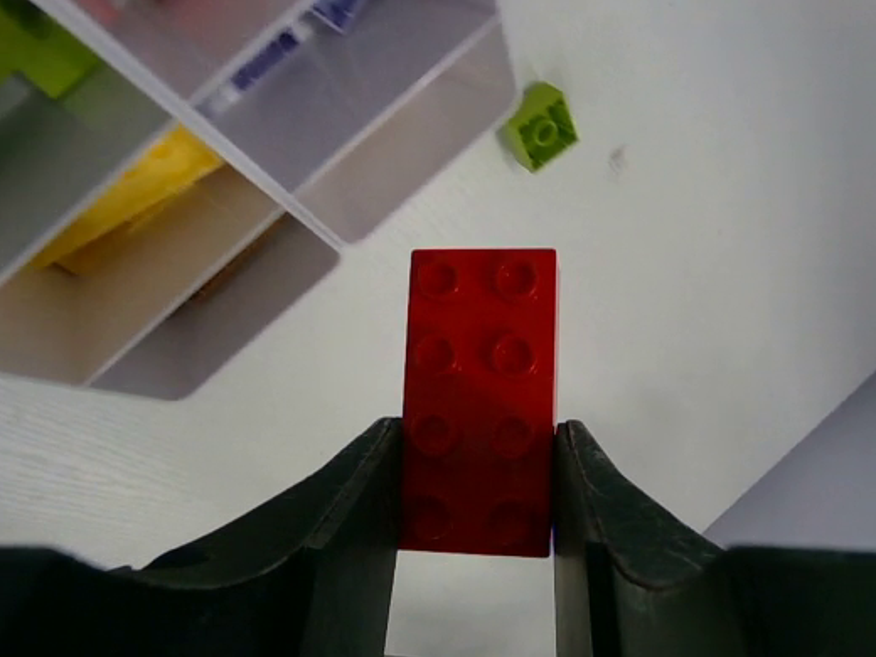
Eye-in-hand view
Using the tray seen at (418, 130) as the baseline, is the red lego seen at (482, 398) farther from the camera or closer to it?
closer
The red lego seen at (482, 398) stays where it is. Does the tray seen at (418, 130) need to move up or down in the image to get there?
down
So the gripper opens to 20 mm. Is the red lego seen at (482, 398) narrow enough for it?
no
